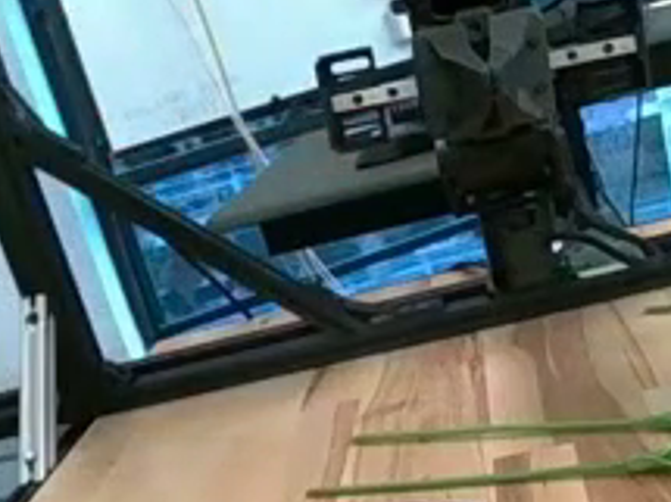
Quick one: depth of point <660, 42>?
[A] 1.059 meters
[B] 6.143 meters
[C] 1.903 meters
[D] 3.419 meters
[A]
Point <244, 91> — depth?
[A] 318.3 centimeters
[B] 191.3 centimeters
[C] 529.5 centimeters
[A]
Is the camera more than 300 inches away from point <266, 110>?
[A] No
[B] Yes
[A]
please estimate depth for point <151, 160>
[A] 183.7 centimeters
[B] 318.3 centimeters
[B]
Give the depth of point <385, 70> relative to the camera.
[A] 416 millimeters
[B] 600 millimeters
[B]
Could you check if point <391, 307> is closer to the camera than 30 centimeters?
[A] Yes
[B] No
[B]
